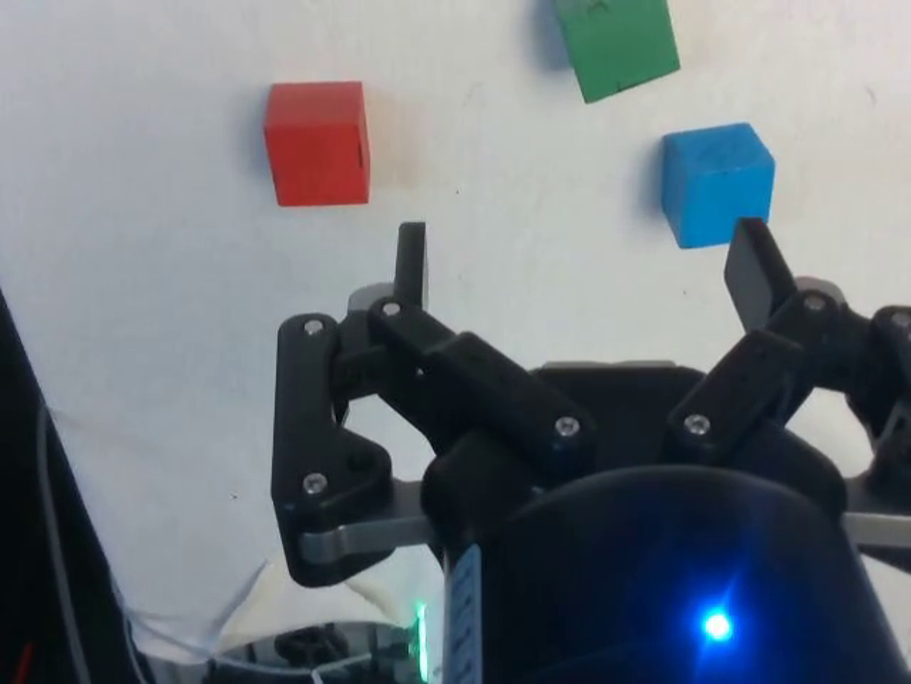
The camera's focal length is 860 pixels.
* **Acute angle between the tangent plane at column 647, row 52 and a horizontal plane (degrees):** 2°
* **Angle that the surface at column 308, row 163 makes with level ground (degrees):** 2°
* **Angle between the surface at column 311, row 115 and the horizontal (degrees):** 87°
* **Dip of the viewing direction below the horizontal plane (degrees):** 50°
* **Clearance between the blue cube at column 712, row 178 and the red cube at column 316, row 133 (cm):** 17.3 centimetres
